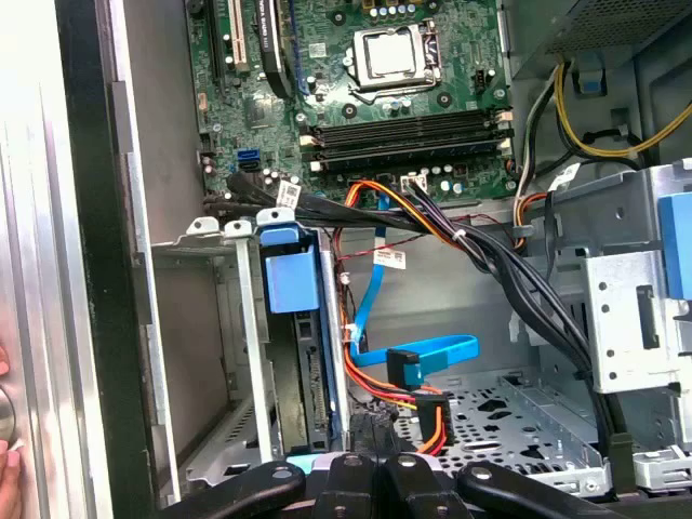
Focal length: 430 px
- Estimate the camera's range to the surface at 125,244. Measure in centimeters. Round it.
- Maybe 18 centimeters.
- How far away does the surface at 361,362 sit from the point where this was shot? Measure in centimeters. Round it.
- The surface at 361,362 sits about 25 centimeters away.
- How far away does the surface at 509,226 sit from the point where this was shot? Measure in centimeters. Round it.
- Maybe 34 centimeters.
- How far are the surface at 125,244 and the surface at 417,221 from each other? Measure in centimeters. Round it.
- 17 centimeters or so.
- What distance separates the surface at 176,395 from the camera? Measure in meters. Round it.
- Its depth is about 0.24 meters.
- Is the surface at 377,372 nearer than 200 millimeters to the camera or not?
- No
